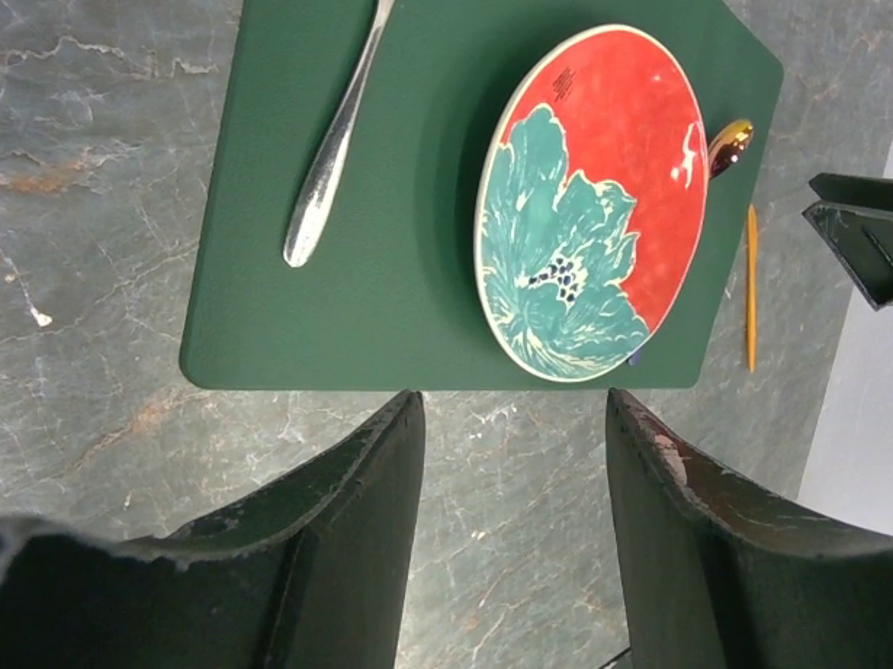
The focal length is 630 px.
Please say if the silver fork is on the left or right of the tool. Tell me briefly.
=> Left, that's it.
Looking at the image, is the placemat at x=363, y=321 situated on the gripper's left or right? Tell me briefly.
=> From what I can see, left.
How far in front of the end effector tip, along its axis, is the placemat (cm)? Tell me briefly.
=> 12.3 cm along the approach axis.
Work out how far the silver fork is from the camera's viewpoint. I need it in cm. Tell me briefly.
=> It's about 28.2 cm away.
